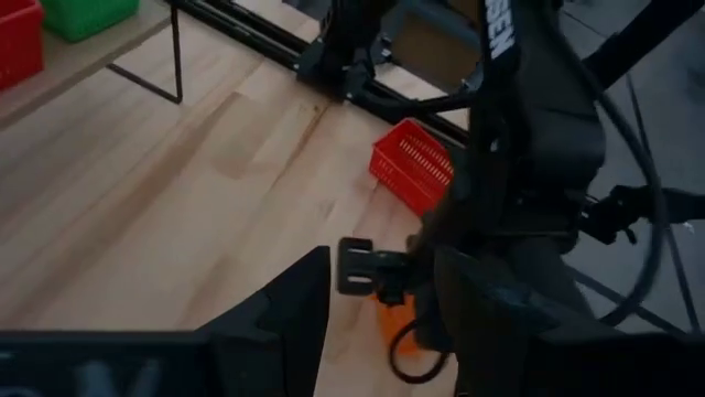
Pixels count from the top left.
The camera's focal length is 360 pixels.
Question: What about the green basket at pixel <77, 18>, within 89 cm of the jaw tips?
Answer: yes

